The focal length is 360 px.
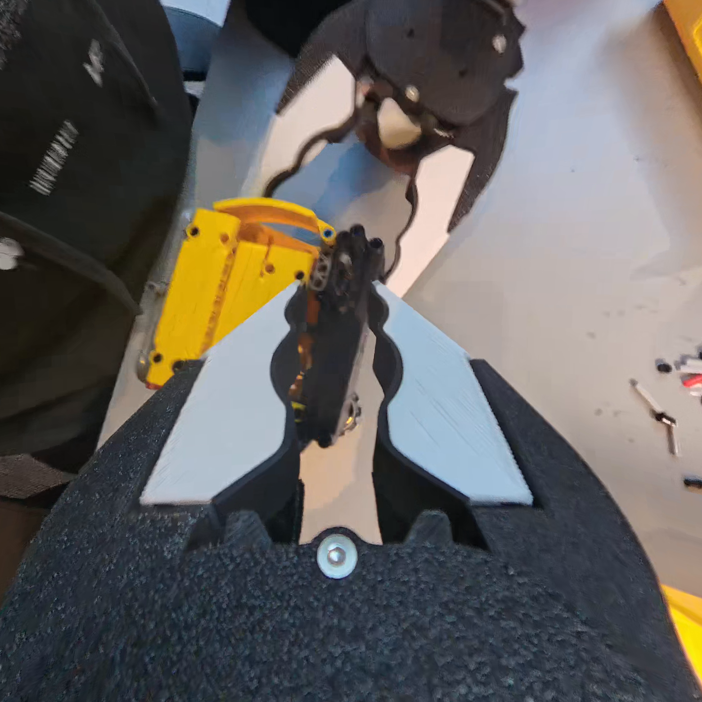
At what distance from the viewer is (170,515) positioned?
6.2cm

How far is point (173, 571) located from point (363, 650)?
0.088ft

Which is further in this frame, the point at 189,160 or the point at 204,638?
the point at 189,160

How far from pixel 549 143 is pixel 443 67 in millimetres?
165

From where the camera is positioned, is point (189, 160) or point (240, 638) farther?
point (189, 160)

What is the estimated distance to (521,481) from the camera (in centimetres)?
6.9

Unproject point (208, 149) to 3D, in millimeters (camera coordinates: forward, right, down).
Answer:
(294, -123, -175)

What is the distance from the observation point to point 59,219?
0.215m

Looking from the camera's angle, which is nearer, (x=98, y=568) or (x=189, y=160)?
(x=98, y=568)

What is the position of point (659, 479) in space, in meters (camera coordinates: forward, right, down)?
(0.263, 0.211, 0.086)

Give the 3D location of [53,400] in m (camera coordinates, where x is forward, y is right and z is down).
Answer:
(0.278, -0.231, 0.036)

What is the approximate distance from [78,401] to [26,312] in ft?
0.326

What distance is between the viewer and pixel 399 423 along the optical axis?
7.9 cm

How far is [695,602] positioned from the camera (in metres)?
0.231

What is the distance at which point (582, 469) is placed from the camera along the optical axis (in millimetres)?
71

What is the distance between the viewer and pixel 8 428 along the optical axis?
0.900 feet

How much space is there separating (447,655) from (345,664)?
1.2 centimetres

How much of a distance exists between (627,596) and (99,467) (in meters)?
0.088

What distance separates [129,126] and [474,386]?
0.997 ft

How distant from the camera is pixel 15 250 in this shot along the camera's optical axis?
0.641 ft

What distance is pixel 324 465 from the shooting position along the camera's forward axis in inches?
10.87
